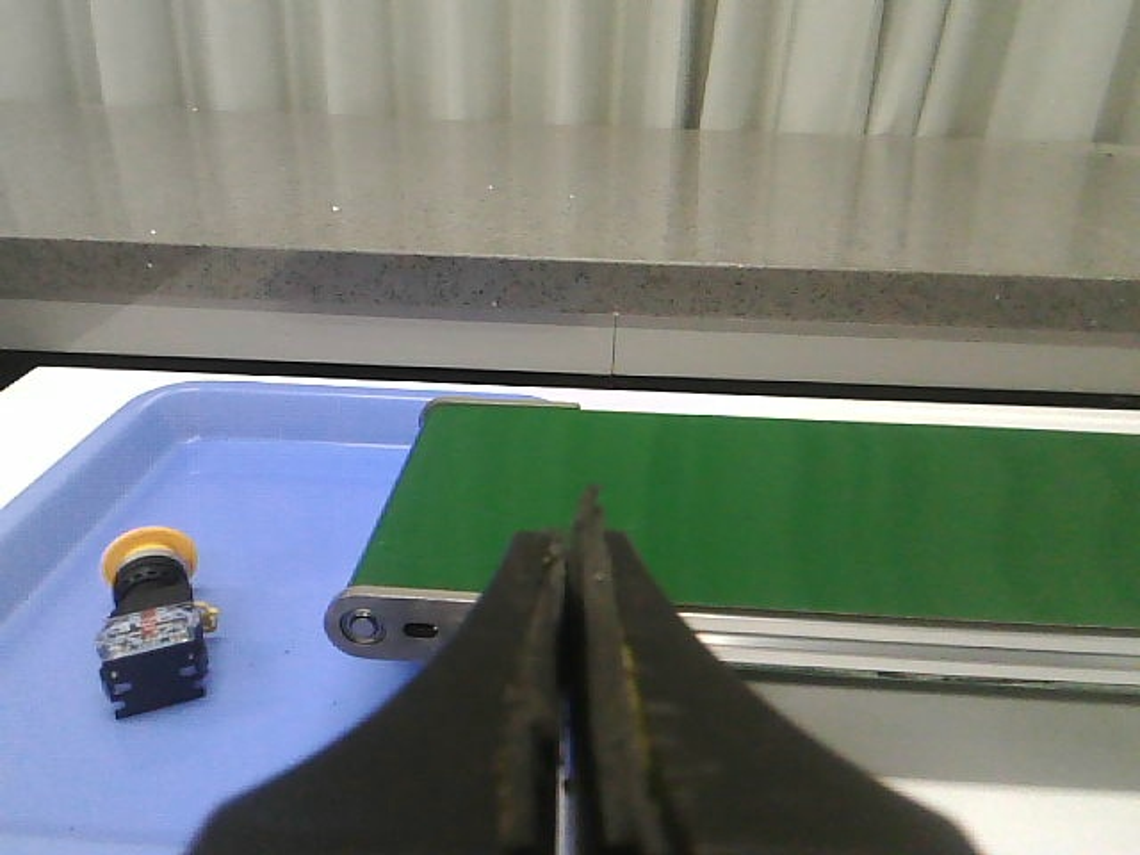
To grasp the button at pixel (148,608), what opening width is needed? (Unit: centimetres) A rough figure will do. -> Approximately 4 centimetres.
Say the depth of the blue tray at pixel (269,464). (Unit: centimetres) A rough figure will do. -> Approximately 51 centimetres.
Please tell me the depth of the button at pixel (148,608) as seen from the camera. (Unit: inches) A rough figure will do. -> Approximately 14 inches.
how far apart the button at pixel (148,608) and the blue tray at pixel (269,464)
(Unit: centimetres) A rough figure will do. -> Approximately 17 centimetres.
